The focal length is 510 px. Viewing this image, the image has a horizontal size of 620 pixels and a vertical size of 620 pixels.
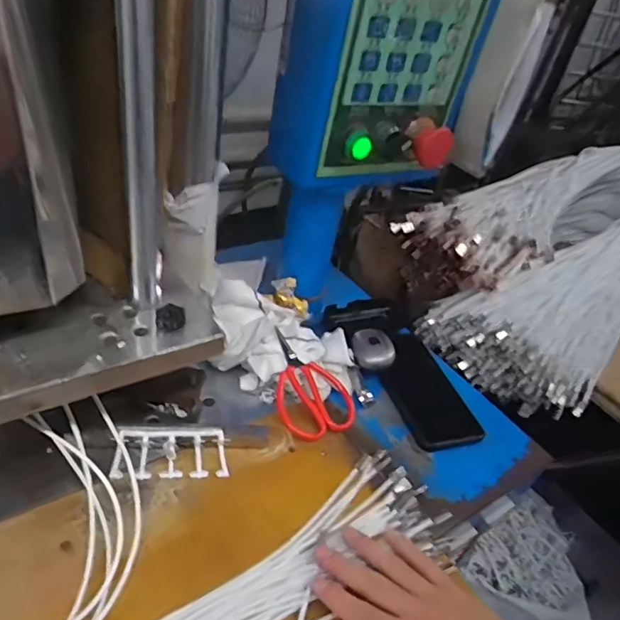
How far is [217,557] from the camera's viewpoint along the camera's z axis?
15.07 inches

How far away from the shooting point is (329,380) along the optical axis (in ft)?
1.734

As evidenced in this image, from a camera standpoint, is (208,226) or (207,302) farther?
(207,302)

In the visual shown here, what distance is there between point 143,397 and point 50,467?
0.101 metres

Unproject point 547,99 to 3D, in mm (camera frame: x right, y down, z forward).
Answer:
(563, -499, 1286)

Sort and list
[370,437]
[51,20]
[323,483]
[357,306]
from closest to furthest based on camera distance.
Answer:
[51,20], [323,483], [370,437], [357,306]

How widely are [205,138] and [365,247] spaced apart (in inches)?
55.33

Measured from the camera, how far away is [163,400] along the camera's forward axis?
48.2cm

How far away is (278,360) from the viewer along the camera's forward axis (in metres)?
0.530

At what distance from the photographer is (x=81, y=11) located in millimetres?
306

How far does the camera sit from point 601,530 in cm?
121.0

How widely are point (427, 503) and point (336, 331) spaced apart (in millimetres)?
212

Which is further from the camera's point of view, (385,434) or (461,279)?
(461,279)

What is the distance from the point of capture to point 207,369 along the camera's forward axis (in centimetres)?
54.6

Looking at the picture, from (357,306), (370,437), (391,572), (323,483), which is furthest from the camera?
(357,306)

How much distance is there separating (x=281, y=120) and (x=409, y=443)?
1.111ft

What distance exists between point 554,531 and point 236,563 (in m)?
0.647

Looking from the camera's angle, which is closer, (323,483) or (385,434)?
(323,483)

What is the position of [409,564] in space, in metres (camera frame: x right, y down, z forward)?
(0.077, 0.199, 0.385)

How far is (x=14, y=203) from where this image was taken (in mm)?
298

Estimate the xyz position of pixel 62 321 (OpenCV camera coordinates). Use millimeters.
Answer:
(-195, 10, 391)

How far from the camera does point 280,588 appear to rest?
36.2cm

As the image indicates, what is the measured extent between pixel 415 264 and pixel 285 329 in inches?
14.24
